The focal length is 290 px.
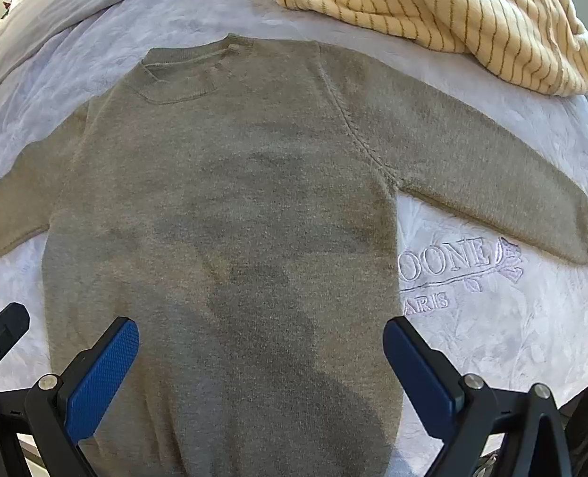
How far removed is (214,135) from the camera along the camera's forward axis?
8.09 inches

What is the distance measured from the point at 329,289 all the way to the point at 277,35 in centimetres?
26.4

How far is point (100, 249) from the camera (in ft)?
0.604

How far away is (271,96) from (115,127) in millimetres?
145

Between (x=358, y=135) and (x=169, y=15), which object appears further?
(x=169, y=15)

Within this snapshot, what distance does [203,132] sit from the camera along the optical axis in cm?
20.7

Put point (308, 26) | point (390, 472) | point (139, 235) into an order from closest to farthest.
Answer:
point (390, 472) → point (139, 235) → point (308, 26)

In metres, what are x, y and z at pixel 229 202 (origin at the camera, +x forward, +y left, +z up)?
(0.189, 0.042, 0.024)

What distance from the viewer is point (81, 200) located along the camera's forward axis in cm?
19.8

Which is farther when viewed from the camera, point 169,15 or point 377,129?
point 169,15

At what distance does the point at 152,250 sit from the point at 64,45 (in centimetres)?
49.4

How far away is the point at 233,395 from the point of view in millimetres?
153

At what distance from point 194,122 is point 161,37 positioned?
203 millimetres

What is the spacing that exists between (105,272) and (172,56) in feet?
0.748

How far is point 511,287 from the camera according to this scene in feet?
0.560

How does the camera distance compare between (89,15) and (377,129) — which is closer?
(377,129)

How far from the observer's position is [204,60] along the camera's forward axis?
0.238 metres

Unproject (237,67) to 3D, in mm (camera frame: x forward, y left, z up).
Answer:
(230, 48, 157)

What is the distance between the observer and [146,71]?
239 millimetres

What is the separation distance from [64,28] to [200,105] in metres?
0.496

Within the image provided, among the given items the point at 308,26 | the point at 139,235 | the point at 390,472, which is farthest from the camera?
the point at 308,26

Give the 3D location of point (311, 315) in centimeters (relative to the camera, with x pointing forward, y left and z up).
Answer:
(16.8, -1.1, -4.5)

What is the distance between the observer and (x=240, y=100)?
21.7 cm
